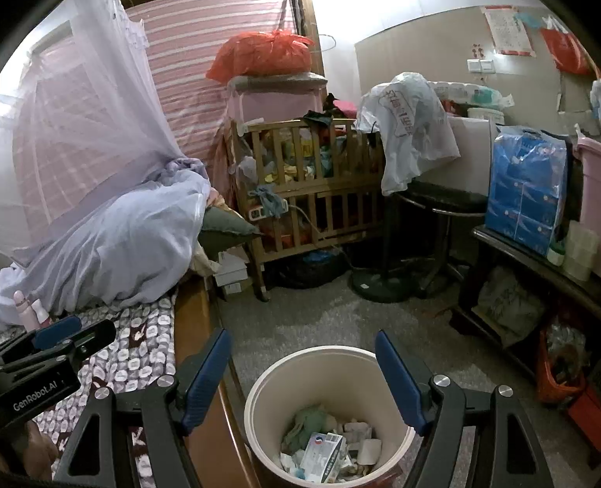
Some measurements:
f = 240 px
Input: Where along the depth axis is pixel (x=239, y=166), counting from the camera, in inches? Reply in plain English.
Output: That's 35.2 inches.
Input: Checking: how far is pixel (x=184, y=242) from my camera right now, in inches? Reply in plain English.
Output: 17.4 inches.
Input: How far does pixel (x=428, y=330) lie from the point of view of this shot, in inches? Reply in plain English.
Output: Roughly 33.1 inches from the viewpoint.
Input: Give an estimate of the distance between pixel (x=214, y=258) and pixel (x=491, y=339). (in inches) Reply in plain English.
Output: That's roughly 37.2 inches.
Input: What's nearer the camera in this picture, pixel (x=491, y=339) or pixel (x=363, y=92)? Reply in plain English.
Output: It looks like pixel (x=491, y=339) is nearer.
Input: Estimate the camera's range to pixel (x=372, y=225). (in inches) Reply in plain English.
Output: 49.4 inches.
